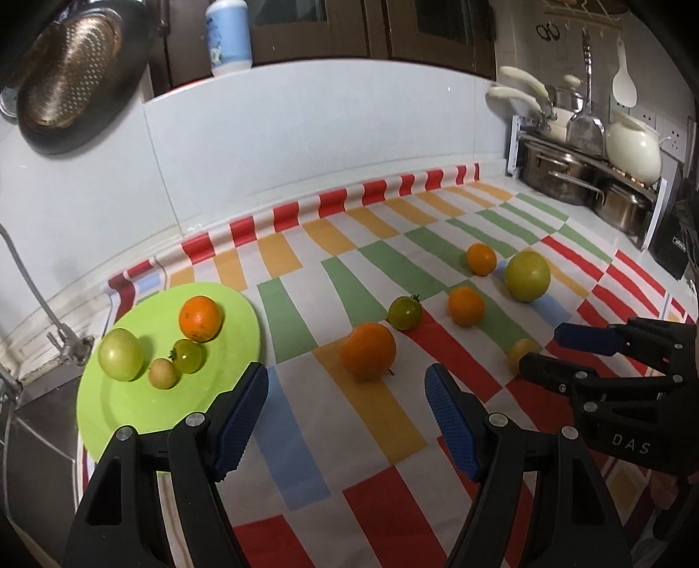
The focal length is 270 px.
**Question:** How far are the green plate @ [131, 411] and the orange @ [368, 351] from each other? A rough figure will do. Use a full sentence.
**Answer:** The green plate @ [131, 411] and the orange @ [368, 351] are 8 inches apart.

